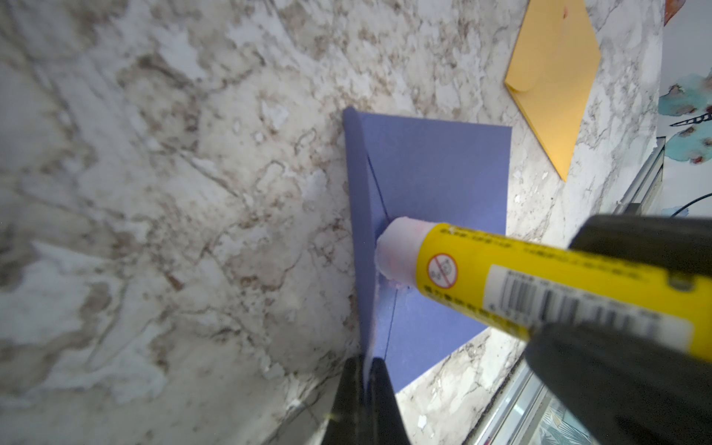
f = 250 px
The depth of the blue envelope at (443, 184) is 0.106 m.
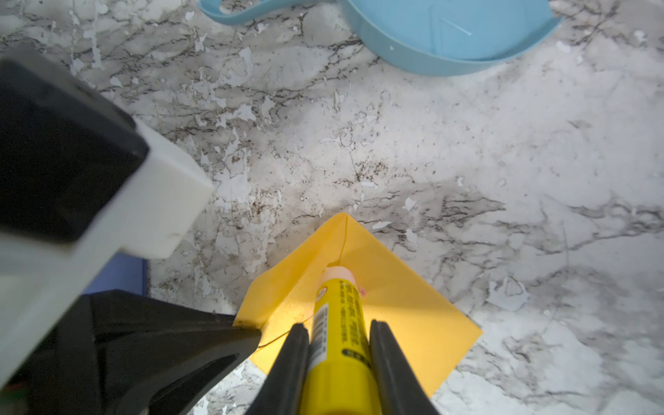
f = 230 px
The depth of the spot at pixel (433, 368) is 0.142 m.
